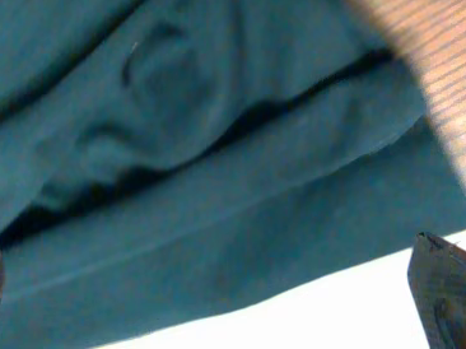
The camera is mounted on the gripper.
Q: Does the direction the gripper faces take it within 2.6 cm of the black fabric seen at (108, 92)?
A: no
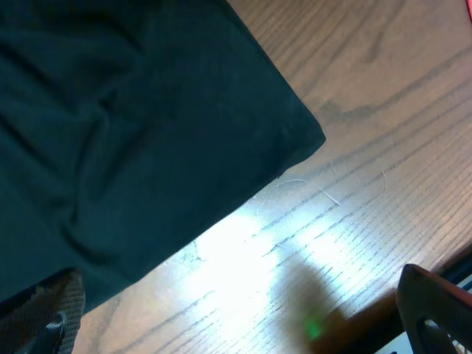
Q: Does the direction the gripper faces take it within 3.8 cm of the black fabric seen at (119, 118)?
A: no
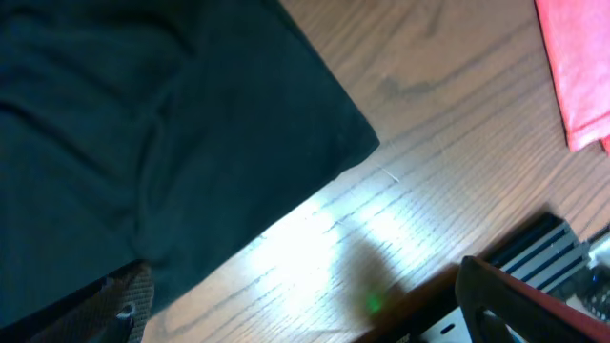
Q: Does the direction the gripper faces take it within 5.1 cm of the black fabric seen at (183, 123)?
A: no
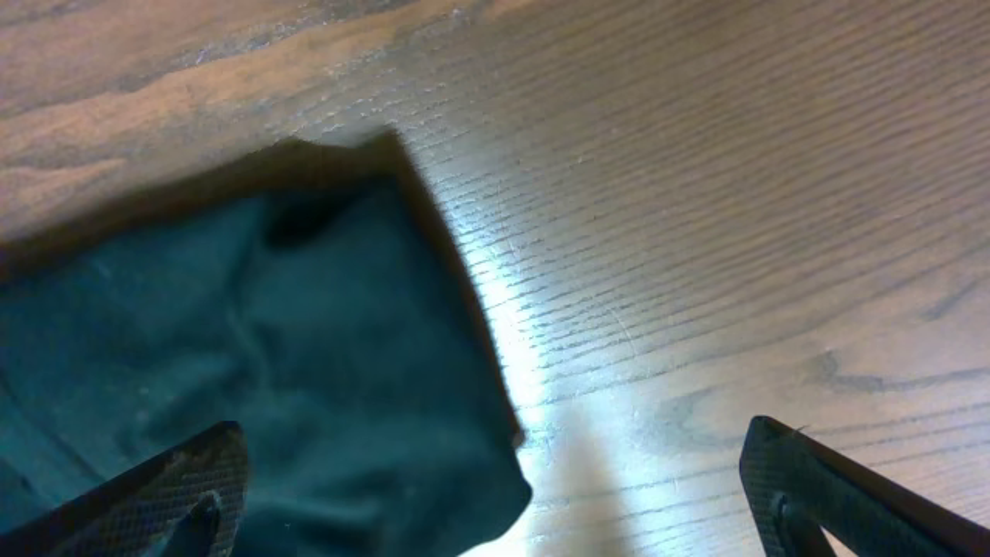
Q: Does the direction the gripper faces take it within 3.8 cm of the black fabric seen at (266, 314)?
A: no
